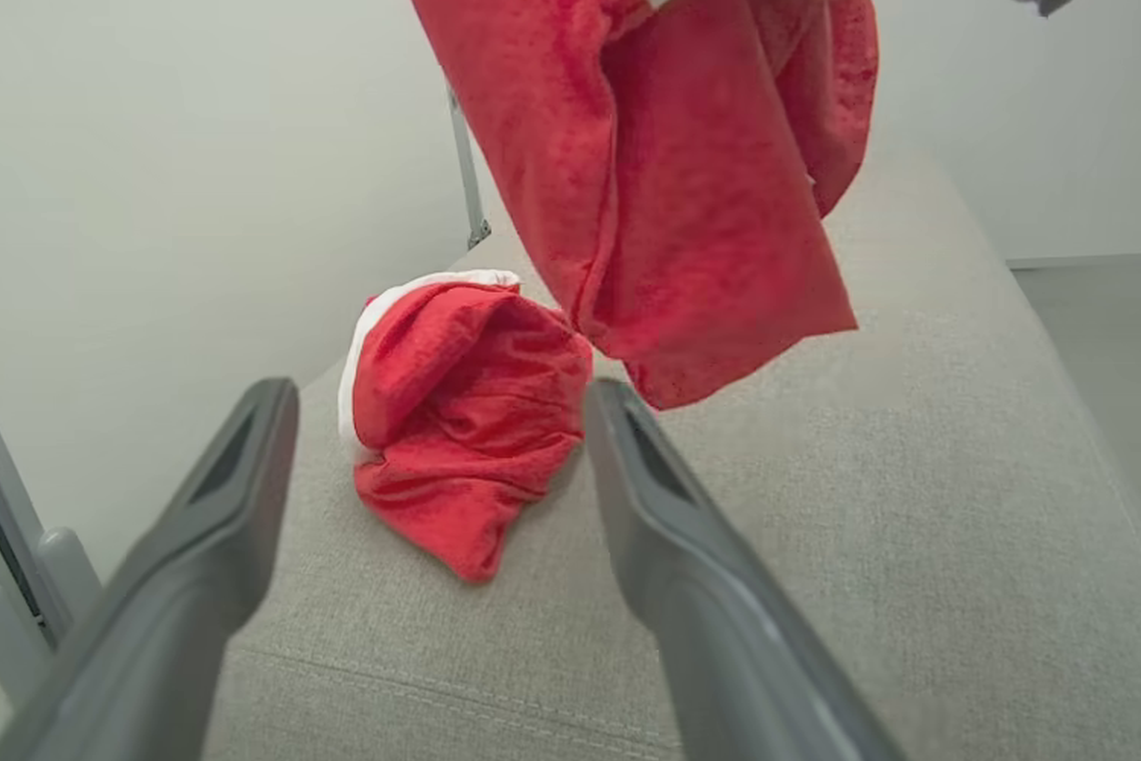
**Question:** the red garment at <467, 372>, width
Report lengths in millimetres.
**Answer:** approx. 121 millimetres

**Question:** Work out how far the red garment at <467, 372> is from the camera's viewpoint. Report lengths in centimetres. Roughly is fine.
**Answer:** approx. 38 centimetres

